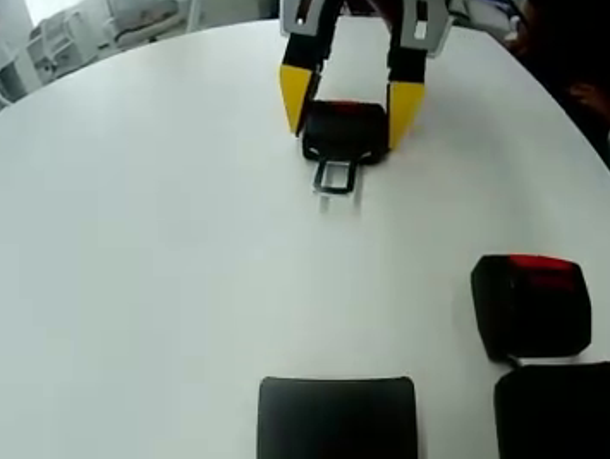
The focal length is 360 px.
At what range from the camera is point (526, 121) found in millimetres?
273

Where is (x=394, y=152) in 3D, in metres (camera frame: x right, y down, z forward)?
(0.058, -0.053, 0.235)

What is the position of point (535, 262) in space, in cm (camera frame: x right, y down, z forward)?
(9.8, 0.9, 13.3)

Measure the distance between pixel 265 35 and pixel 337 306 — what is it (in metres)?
0.422

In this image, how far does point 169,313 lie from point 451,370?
132mm

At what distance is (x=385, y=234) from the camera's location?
0.186 metres

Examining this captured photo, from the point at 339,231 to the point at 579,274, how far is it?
12.1 centimetres

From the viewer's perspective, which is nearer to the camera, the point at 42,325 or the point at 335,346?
the point at 335,346

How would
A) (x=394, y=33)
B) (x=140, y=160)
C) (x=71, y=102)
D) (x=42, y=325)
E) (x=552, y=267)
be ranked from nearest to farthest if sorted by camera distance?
(x=552, y=267) < (x=42, y=325) < (x=394, y=33) < (x=140, y=160) < (x=71, y=102)

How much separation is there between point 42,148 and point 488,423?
1.484ft

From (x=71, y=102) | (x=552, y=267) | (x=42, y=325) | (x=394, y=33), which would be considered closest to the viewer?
(x=552, y=267)

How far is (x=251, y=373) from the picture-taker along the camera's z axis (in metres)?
0.140

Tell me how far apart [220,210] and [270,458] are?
0.481 ft

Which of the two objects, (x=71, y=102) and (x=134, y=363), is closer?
(x=134, y=363)

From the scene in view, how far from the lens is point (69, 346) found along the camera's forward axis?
156 millimetres

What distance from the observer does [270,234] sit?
191 mm

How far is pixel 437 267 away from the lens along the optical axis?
0.170m

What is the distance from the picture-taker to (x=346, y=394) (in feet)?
0.339

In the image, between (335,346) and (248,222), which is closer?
(335,346)

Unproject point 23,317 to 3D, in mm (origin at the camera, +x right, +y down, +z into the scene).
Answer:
(-177, 39, 173)

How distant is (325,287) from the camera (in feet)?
0.545

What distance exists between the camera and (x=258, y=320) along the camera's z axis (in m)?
0.157

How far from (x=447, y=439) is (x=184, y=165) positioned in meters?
0.226
